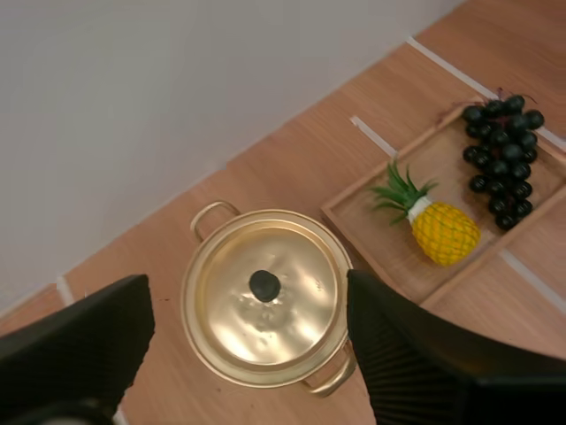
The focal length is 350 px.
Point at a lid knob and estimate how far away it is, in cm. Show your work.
Position in the image: (263, 282)
Edge pixels: (258, 298), (270, 273)
Apparent span = √((270 - 258)² + (298 - 273)²) = 28 px
Actual span ≈ 2.5 cm
Depth = focal length × actual span / apparent span = 350 × 2.5 / 28 = 31.2 cm
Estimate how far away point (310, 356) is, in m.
0.301
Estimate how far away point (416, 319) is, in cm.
7.8
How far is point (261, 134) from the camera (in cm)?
48.1
